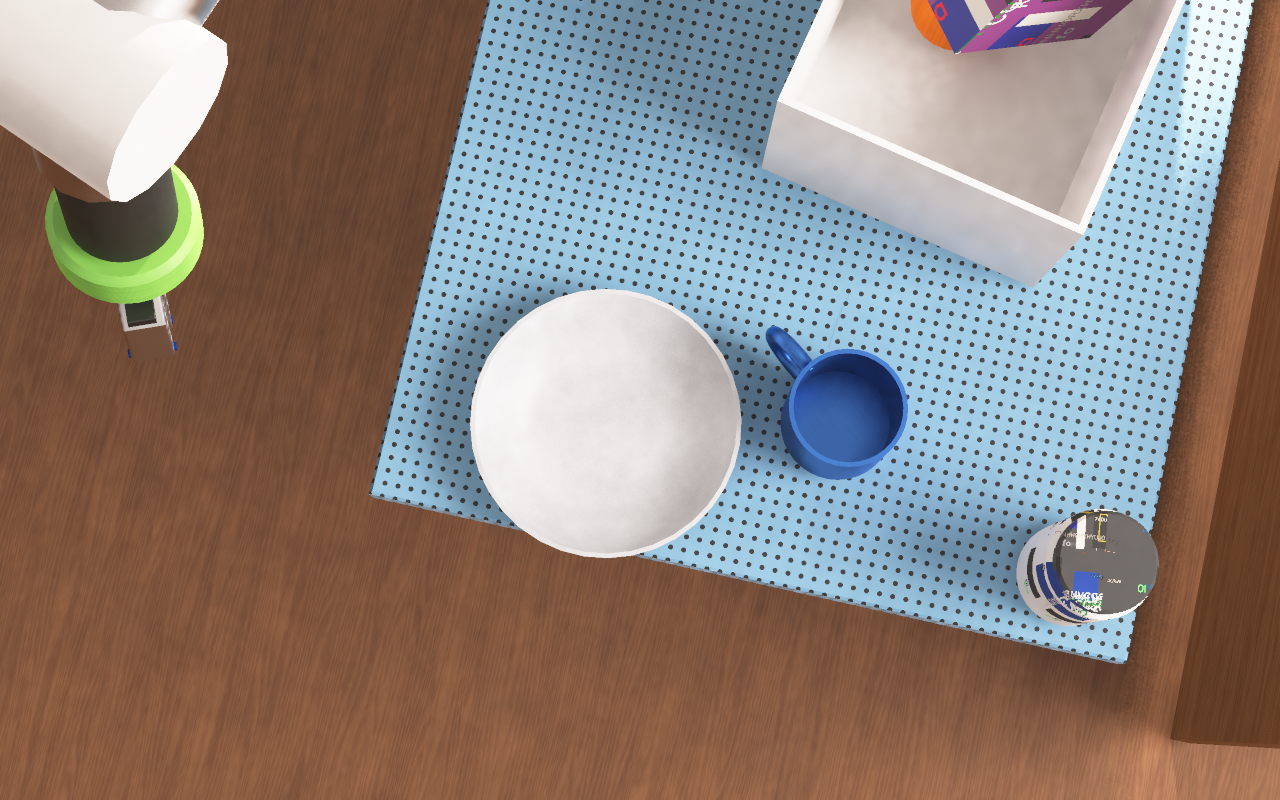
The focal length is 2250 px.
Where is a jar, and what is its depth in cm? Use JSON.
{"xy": [1088, 568], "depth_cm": 135.8}
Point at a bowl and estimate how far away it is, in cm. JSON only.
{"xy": [605, 423], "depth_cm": 149.9}
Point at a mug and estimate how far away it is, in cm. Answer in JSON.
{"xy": [838, 408], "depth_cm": 150.1}
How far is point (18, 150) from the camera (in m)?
2.360
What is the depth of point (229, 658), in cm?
228.9
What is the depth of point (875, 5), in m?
1.540
